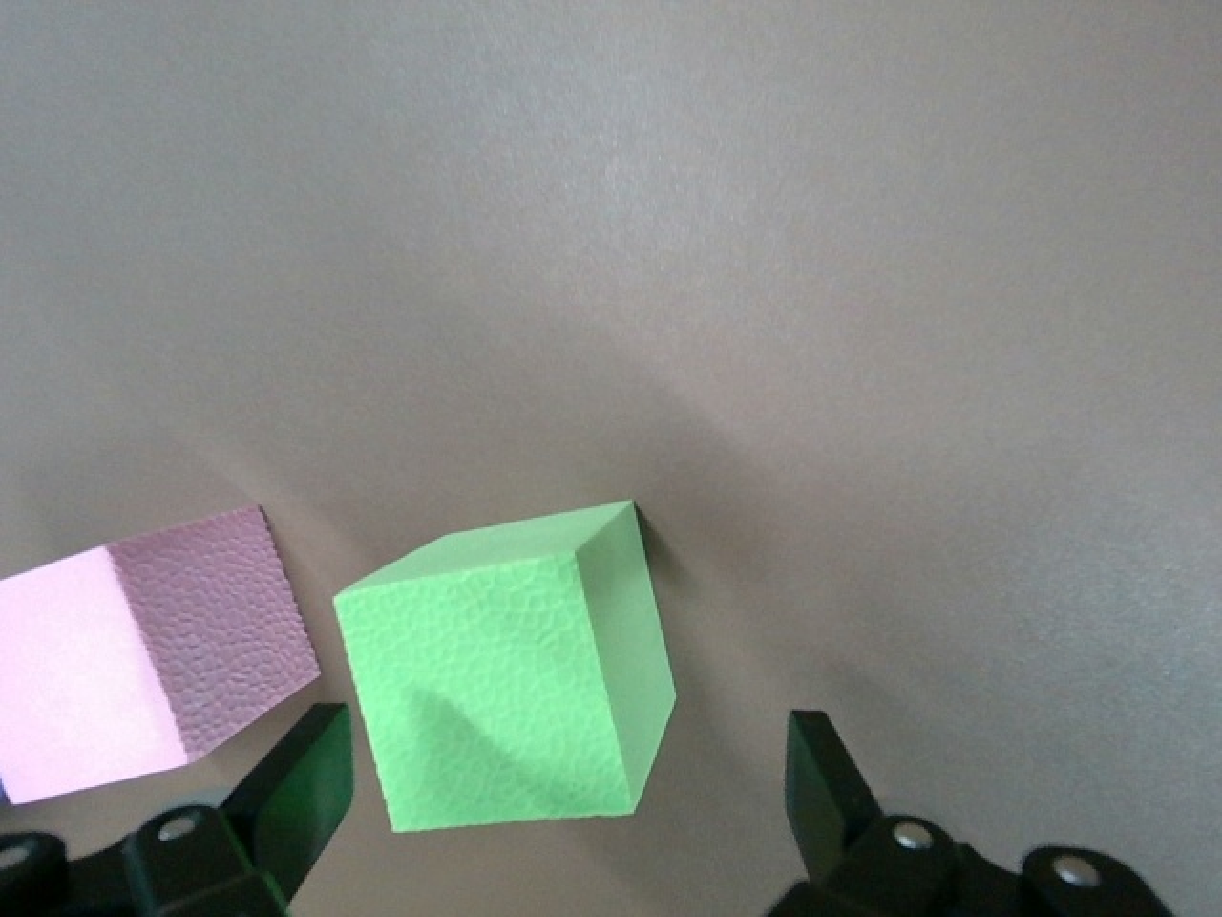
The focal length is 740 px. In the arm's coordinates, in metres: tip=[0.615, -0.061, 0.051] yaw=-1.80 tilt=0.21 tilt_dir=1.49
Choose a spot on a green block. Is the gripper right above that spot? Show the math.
Green block: at (506, 669)
Spot straight below the gripper: (570, 746)
Error right in the picture ≈ -0.013 m
Error up in the picture ≈ 0.019 m
Picture right, in the arm's axes = (cos(yaw), sin(yaw)) = (cos(-1.80), sin(-1.80)) = (-0.227, -0.974)
Picture up, in the arm's axes = (-sin(yaw), cos(yaw)) = (0.974, -0.227)
Move = error right · picture right + error up · picture up = -0.013 · (-0.227, -0.974) + 0.019 · (0.974, -0.227) = (0.021, 0.008) m
New position = tip + move = (0.615, -0.061) + (0.021, 0.008) = (0.636, -0.053) m
Distance to move = √(0.021² + 0.008²) = 0.022 m
Lined up (within 0.02 m)? 0.022 ≥ 0.02, so no
